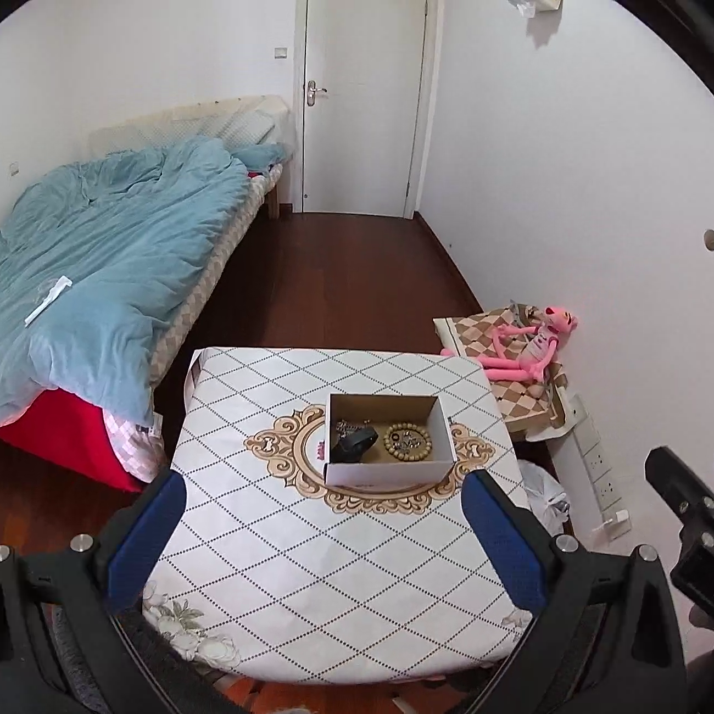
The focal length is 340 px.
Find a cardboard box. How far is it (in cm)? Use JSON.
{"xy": [380, 472], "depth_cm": 44.0}
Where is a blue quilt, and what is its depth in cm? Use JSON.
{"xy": [130, 227], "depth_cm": 85.7}
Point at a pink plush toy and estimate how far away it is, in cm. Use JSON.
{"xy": [558, 321], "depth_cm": 81.0}
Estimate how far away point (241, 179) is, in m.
1.237
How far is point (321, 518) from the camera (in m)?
0.442
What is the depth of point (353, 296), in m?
1.614
